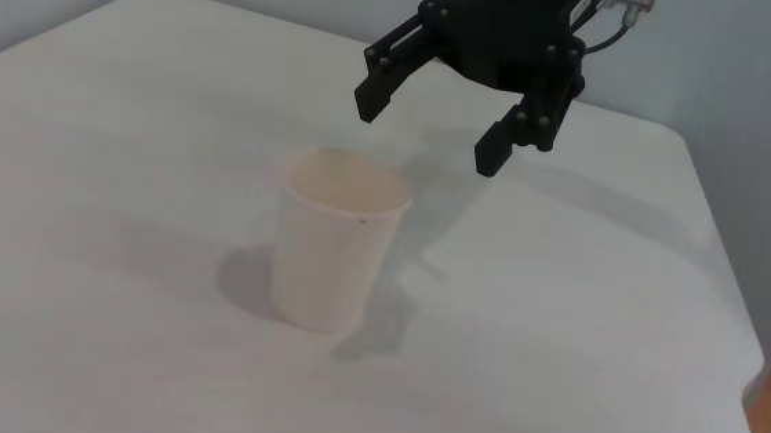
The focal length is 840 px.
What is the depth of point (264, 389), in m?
0.408
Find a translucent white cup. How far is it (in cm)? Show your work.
Pixel: (346, 182)
Endpoints: (289, 320), (360, 156)
Span in pixels = √((360 - 289)² + (320 - 156)²) = 179 px
Physical span ≈ 9.8 cm
Distance from the camera = focal length × physical span / span in pixels = 840 × 9.8 / 179 = 46.0 cm
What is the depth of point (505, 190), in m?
0.666
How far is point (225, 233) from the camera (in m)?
0.525
